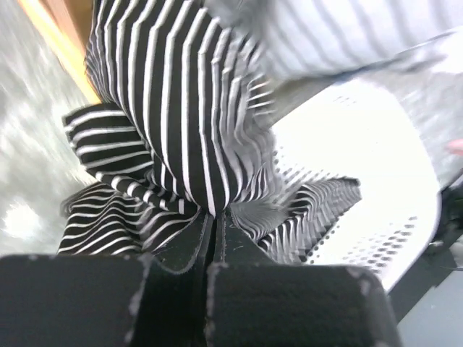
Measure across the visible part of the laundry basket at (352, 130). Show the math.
Real size ≈ 25.3 cm
Edge pixels: (329, 86), (392, 286)
Apparent size = √((392 − 329)² + (286 − 86)²) = 210 px
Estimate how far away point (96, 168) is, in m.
0.149
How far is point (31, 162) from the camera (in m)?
0.305
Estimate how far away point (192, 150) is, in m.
0.143
